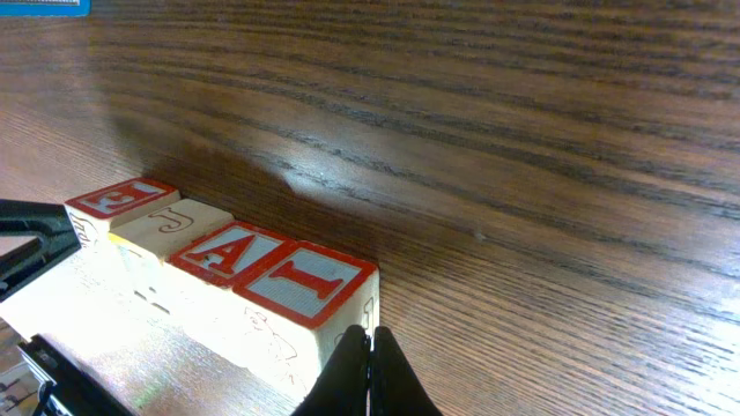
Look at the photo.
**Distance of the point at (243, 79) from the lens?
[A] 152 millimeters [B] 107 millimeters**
B

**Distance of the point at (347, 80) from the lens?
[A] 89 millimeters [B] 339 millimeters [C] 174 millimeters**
A

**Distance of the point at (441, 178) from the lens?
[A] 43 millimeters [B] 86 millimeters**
B

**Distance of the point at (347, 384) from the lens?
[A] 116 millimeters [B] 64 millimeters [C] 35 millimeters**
B

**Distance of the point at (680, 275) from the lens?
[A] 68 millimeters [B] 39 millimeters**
A

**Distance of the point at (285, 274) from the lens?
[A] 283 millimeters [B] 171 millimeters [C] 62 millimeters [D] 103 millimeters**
D

